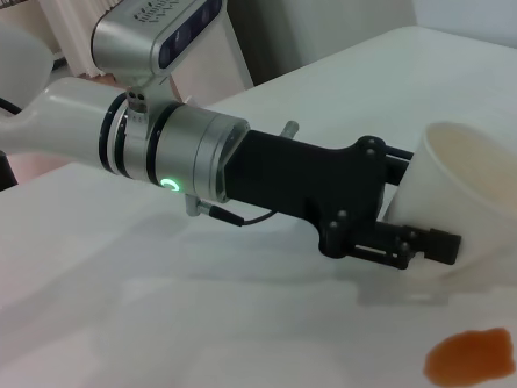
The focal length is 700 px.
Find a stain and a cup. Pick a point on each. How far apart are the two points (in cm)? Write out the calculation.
Stain: pixel (468, 359), depth ≈ 36.8 cm
Cup: pixel (466, 187), depth ≈ 36.7 cm
Difference in the image plane ≈ 8.9 cm
Depth difference = 36.8 - 36.7 = 0.1 cm
Straight-line distance = √(difference in the image plane² + depth difference²) = √(8.9² + 0.1²) = 8.9 cm
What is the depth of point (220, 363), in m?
0.421
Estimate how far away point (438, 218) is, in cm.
38.4
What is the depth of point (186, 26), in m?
0.386
